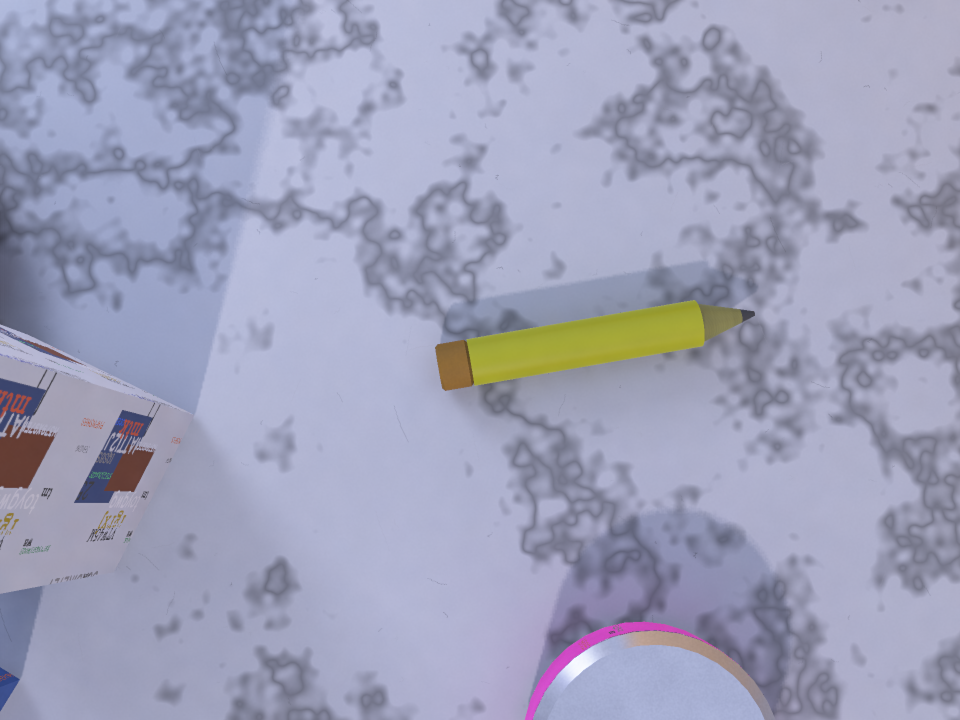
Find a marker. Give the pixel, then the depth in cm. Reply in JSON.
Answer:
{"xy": [582, 343], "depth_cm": 37.6}

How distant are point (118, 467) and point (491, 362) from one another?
13.1 cm

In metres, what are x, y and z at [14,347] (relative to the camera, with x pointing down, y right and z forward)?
(-0.003, -0.125, 0.281)

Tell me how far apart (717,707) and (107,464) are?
0.211 metres

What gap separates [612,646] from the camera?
1.134 ft

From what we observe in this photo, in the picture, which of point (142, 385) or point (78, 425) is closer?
point (78, 425)

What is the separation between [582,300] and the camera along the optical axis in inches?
15.56

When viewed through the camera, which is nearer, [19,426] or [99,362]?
[19,426]

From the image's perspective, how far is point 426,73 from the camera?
0.408m

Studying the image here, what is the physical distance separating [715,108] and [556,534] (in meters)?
0.175

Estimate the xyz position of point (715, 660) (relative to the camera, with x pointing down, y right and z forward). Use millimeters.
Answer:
(99, 78, 344)

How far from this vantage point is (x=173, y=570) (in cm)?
38.2

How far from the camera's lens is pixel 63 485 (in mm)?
299

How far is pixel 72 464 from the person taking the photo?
0.979 ft

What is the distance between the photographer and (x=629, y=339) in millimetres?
376

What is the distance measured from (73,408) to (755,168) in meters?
0.262

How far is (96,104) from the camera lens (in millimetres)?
406

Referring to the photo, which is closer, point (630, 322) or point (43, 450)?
point (43, 450)
